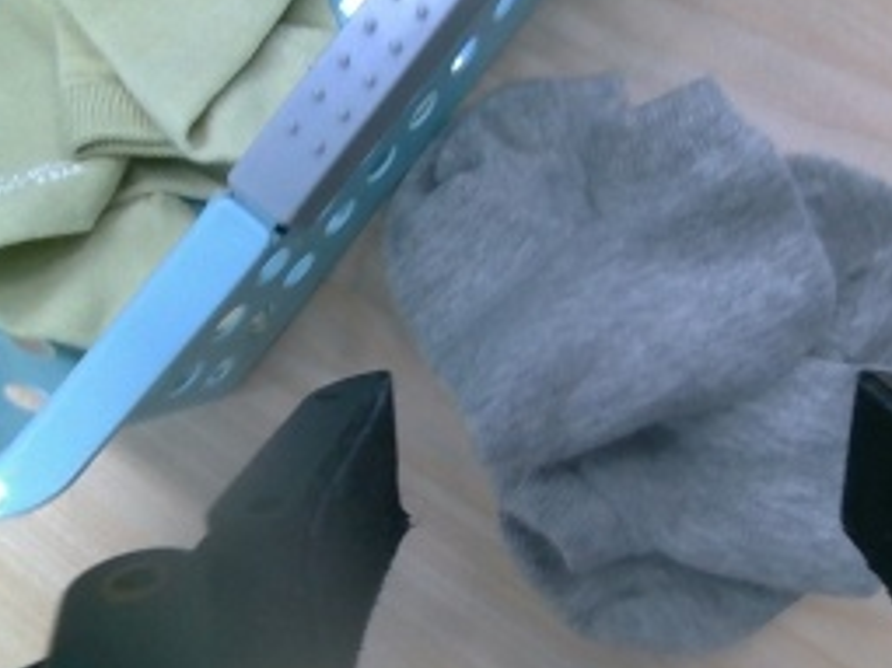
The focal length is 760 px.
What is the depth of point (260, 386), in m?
0.20
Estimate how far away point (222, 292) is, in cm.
11.1
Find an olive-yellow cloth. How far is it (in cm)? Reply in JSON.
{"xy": [117, 71], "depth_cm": 17.3}
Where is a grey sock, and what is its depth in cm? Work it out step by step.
Pixel: (620, 257)
Edges: (585, 81), (818, 590)
Span in pixels = sqrt((818 - 585)**2 + (590 - 81)**2) = 560 px
Physical span ~ 12.7 cm
Depth = focal length * physical span / span in pixels = 760 * 12.7 / 560 = 17.2 cm
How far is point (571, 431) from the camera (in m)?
0.15
